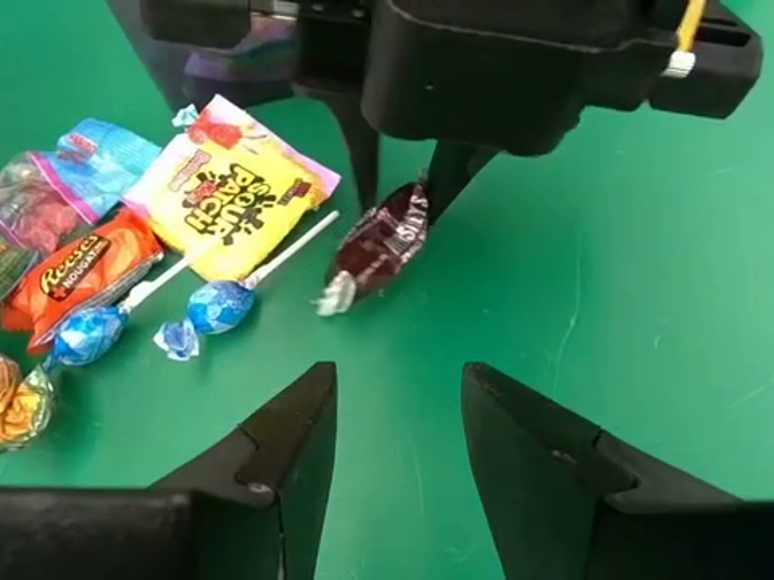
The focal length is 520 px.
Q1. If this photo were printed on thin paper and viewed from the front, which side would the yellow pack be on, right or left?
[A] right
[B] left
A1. [B]

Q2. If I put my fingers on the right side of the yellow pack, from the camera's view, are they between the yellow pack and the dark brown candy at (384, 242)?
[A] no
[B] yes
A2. [B]

